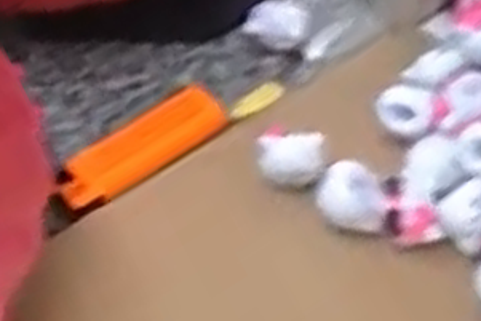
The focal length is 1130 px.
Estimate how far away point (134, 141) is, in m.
0.449
